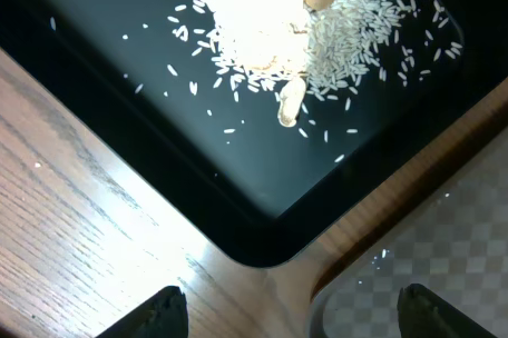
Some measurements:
- L/R of the black tray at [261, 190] w.r.t. gripper: left
